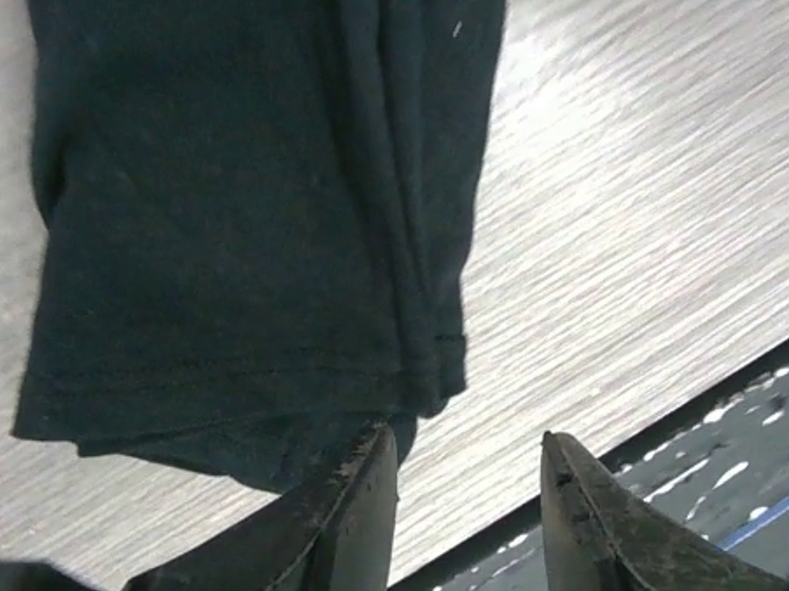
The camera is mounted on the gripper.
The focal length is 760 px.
Is the dark cloth at (268, 55) on the left or right of the gripper as seen in the photo?
=> left
gripper pushed 10 cm where it points... still short of the dark cloth at (268, 55)? (Y/N)
=> N
